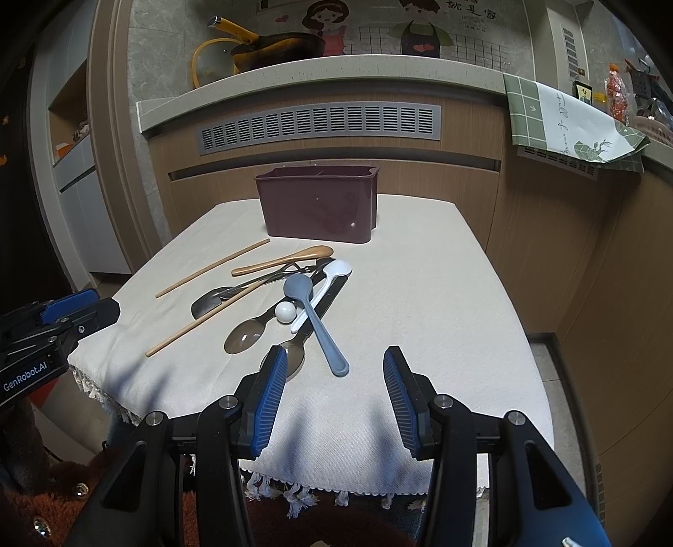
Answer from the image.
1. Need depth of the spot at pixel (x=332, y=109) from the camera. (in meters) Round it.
0.46
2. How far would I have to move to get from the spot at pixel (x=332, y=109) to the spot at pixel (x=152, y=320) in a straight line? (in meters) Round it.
0.52
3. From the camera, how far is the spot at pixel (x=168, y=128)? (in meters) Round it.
0.52
